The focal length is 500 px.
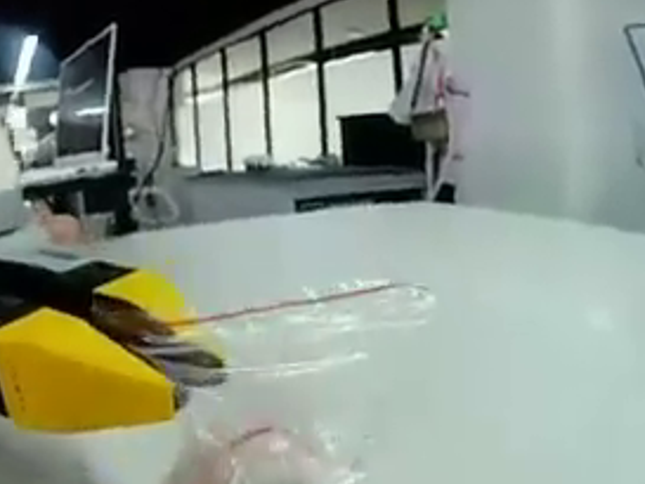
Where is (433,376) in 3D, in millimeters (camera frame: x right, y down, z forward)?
(69, 80, 292)

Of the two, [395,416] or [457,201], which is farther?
[457,201]

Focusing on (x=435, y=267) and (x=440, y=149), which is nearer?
(x=435, y=267)

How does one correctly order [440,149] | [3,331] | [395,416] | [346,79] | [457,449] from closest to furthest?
1. [3,331]
2. [457,449]
3. [395,416]
4. [440,149]
5. [346,79]

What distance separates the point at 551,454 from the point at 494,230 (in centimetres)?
71.1

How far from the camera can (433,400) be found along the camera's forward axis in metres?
0.263

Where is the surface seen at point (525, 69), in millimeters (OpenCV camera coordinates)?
(1073, -891, 2337)

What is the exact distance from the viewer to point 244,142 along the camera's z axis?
5196mm

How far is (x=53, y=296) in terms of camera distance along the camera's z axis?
0.159 meters

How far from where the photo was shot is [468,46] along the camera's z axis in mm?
2546

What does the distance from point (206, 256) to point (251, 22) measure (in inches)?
183.13

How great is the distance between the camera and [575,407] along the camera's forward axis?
24.5cm

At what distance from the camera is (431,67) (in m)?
2.624

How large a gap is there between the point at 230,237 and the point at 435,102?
6.721 feet

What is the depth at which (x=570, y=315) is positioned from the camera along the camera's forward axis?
401 mm

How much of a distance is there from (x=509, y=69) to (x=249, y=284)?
2.376 metres

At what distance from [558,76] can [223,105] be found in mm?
3830

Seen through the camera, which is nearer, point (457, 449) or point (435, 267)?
point (457, 449)

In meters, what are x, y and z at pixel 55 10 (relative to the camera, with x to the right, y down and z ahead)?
(-0.465, -0.442, 0.754)

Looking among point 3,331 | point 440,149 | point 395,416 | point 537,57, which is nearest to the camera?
point 3,331

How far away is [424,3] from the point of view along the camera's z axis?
342.4cm

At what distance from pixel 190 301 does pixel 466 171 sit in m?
2.497

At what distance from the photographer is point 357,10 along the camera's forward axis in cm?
391.1
